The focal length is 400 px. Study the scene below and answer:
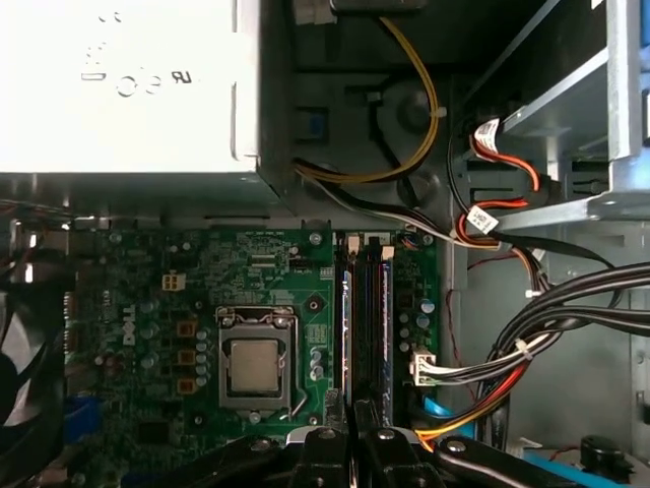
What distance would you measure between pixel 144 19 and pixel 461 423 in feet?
0.741

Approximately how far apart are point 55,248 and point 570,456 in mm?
343

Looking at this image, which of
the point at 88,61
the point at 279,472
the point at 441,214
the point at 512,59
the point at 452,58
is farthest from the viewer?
the point at 441,214

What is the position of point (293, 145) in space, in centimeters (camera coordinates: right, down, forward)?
(-1.9, -6.4, 25.0)

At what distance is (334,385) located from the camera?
25.8 centimetres

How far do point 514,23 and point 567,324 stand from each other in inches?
5.91

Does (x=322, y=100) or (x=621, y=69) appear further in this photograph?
(x=322, y=100)

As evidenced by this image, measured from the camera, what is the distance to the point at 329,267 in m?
0.261

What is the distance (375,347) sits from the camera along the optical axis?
24.9cm

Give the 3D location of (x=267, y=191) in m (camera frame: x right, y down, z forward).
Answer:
(-0.022, -0.023, 0.161)

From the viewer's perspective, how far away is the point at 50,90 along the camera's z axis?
122 mm

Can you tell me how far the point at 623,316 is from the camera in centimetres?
17.6

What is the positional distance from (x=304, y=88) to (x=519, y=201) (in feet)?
0.519

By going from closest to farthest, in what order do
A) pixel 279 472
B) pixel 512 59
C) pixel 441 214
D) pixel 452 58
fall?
pixel 279 472 → pixel 512 59 → pixel 452 58 → pixel 441 214

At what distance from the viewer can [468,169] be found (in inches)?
10.55

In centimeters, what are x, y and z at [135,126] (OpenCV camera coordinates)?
(-5.7, -3.7, 12.2)

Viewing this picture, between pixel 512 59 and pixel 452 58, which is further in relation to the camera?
pixel 452 58

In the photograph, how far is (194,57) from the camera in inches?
4.79

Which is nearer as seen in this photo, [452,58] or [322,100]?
[452,58]

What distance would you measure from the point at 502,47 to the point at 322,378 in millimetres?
222

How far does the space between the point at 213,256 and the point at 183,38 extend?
0.160m

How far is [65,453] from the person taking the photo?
245mm

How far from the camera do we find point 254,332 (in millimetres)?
256
